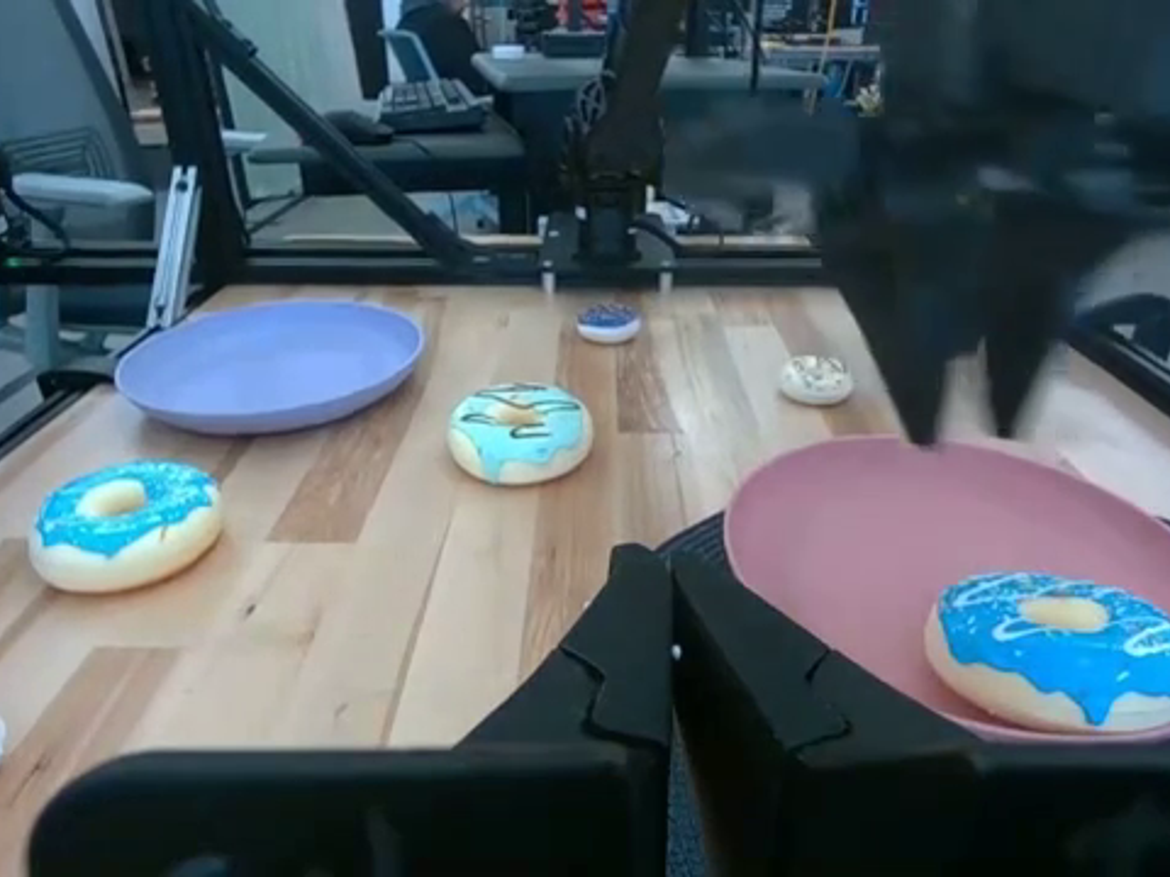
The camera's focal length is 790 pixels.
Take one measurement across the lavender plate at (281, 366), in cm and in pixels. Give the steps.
True size ≈ 18.6 cm
Edges: (118, 387), (421, 349)
Size in the image = sqrt((421 - 118)^2 + (387 - 349)^2) = 305 px
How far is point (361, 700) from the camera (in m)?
0.293
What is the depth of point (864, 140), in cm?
20.4
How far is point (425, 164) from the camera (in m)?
1.054
